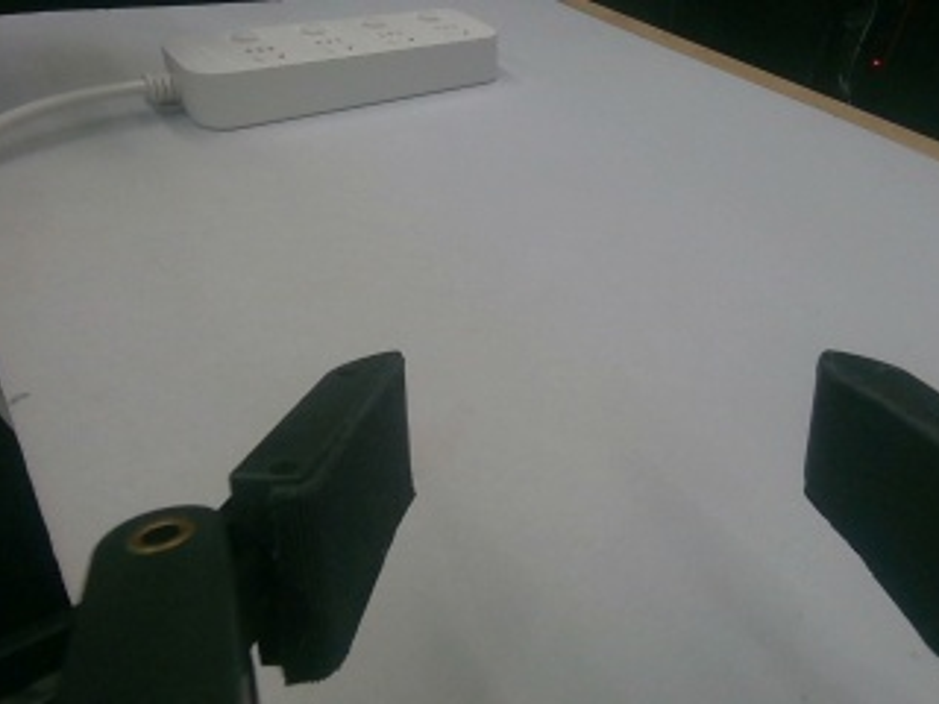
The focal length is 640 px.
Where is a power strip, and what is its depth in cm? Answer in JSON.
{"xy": [265, 74], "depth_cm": 34.9}
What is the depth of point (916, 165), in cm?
41.2
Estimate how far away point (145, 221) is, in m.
0.277
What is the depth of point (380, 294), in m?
0.256
